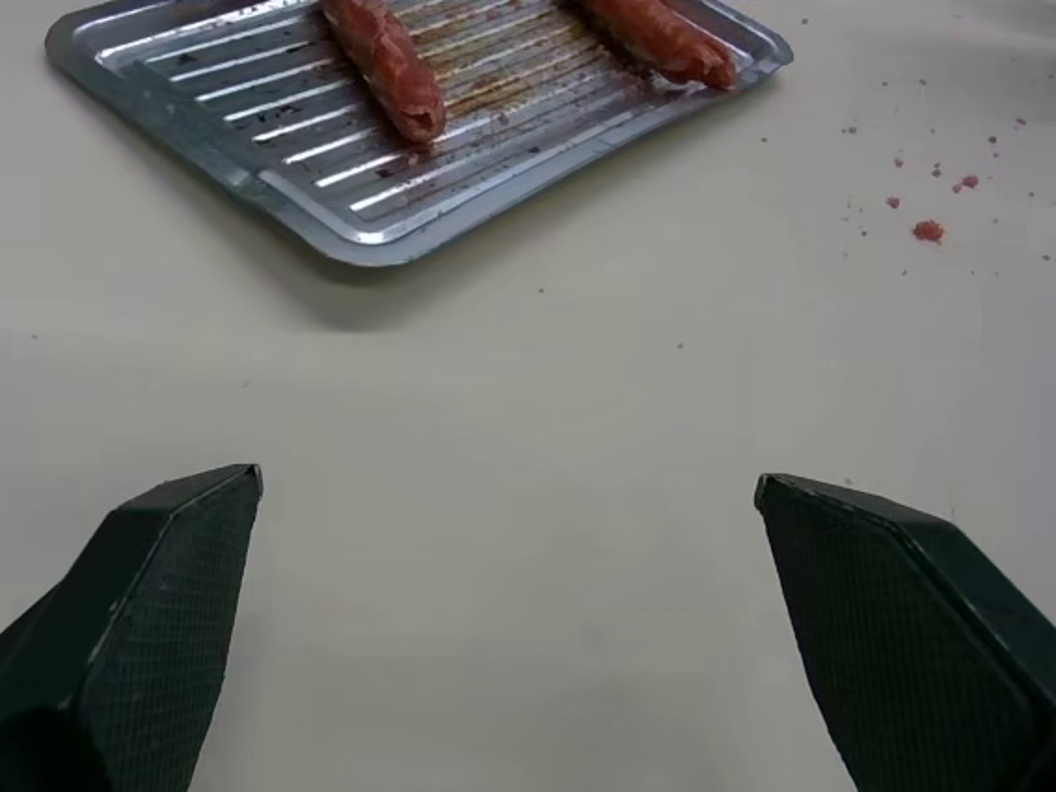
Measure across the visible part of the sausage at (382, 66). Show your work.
Real size ≈ 1.7 cm
Opposite edges: (365, 78), (413, 46)
Apparent size = √((413 - 365)² + (78 - 46)²) = 58 px
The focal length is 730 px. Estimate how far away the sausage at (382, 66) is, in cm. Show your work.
Depth = focal length · real size / apparent size = 730 · 1.7 / 58 = 21.4 cm
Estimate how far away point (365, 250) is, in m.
0.17
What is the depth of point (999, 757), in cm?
5.8
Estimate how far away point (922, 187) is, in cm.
24.1
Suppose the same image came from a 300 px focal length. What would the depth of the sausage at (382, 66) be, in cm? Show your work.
Depth = focal length · real size / apparent size = 300 · 1.7 / 58 = 8.8 cm
